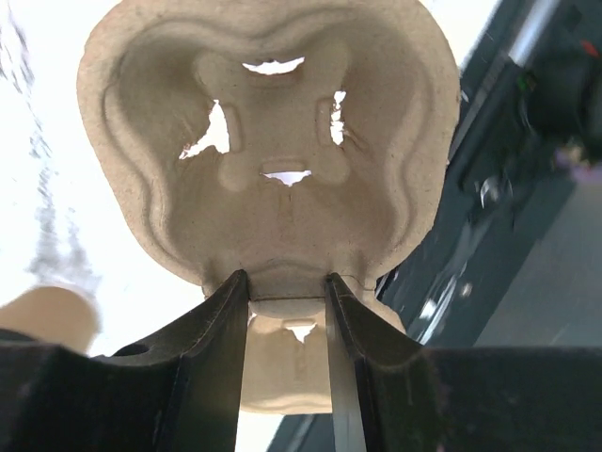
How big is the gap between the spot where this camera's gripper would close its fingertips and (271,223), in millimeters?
24

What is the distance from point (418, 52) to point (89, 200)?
0.854ft

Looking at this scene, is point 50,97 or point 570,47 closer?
point 50,97

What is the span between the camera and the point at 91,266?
29.1 cm

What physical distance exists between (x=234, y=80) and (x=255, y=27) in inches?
1.76

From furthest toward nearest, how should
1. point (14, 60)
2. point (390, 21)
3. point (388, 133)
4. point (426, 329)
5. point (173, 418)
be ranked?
point (426, 329), point (14, 60), point (388, 133), point (390, 21), point (173, 418)

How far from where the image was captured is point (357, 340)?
0.079 meters

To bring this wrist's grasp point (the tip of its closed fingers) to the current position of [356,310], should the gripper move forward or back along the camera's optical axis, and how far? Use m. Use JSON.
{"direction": "back", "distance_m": 0.050}

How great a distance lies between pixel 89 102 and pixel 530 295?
422 millimetres

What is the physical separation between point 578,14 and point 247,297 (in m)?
0.347

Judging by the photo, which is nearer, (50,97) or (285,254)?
(285,254)

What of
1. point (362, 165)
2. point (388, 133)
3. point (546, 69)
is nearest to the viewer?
point (388, 133)

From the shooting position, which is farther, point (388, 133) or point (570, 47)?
point (570, 47)

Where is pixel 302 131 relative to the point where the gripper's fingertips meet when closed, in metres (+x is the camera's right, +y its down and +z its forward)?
(0.006, -0.060, 0.004)

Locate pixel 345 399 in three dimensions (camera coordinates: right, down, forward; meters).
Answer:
(0.010, 0.038, 0.083)

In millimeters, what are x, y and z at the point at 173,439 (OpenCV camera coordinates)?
(-24, 38, 66)

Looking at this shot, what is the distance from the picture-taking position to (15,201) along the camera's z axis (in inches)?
10.41

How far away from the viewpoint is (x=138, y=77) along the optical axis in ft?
0.367

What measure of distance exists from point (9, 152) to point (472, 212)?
370 millimetres

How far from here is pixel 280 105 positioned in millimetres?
148

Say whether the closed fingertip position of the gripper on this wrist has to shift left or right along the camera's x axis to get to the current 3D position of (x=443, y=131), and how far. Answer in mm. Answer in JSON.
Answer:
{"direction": "right", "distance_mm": 48}

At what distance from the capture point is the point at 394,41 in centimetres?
10.1

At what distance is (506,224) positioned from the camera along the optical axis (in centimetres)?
34.6

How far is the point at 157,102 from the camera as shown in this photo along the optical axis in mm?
125

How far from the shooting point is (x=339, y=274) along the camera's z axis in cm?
13.7

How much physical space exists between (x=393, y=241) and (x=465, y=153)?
0.220 meters

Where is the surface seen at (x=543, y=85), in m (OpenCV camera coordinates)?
(0.190, -0.115, 0.288)
